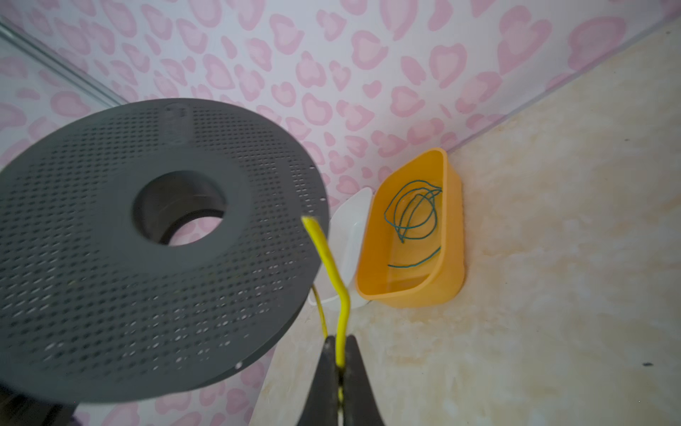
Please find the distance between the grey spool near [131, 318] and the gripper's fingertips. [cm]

10.2

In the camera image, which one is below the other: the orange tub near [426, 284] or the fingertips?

the fingertips

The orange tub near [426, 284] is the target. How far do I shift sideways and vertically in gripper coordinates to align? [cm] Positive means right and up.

(10.4, -10.3)

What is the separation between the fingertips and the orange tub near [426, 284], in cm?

20.8

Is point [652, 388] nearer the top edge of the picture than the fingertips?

no

